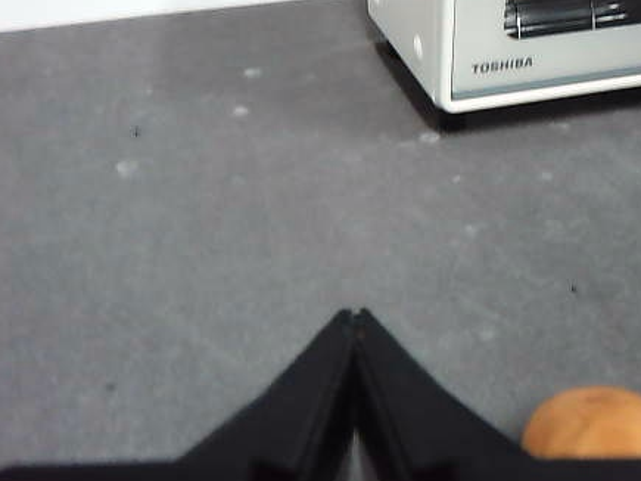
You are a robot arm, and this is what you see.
Prompt: how far away is the spot at (585, 261) from the camera in this shot
Measure in centimeters. A rough figure will do. Say it as you would aloud.
Response: thirty-four centimetres

Prompt: Estimate how far from the lens the spot at (103, 42) is. Measure in centimeters. A rough figure will do. Say it as you would aloud.
Response: sixty-six centimetres

Prompt: Work out whether the spot at (556, 375) or the spot at (478, 53) is the more distant one.
Response: the spot at (478, 53)

Prompt: What's the depth of the spot at (341, 425) in this frame (centimeters)? A rough figure will do. Say it as you would aloud.
Response: eleven centimetres

